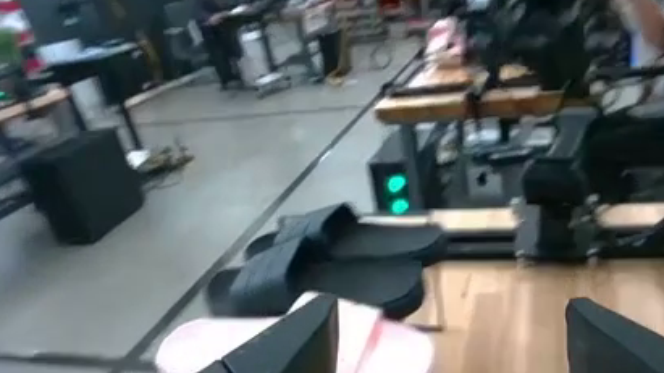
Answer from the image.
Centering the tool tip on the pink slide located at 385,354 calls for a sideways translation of three centimetres left.
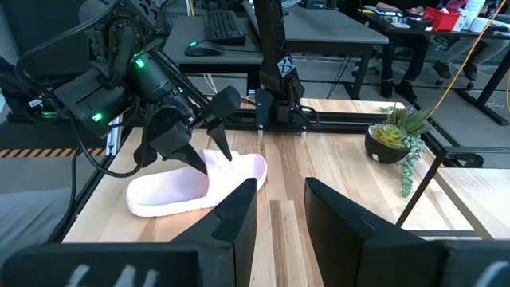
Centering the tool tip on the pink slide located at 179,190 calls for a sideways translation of fifteen centimetres left.
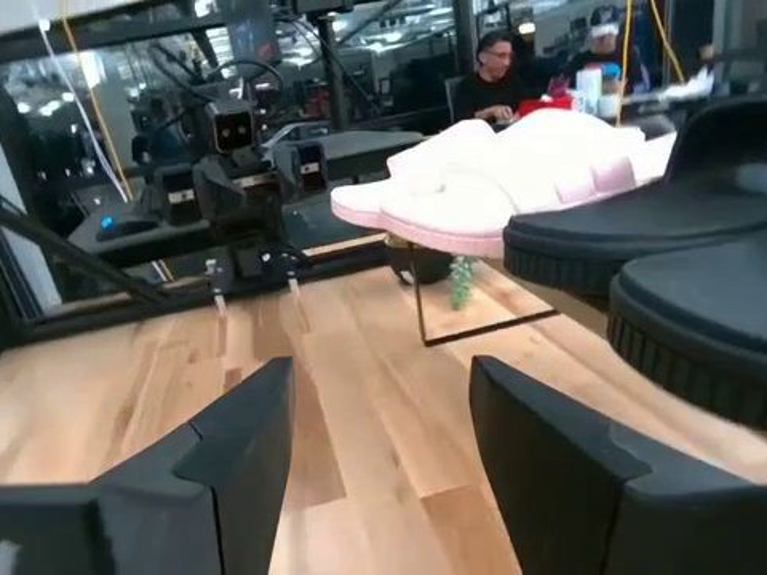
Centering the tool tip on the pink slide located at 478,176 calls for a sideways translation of six centimetres right.
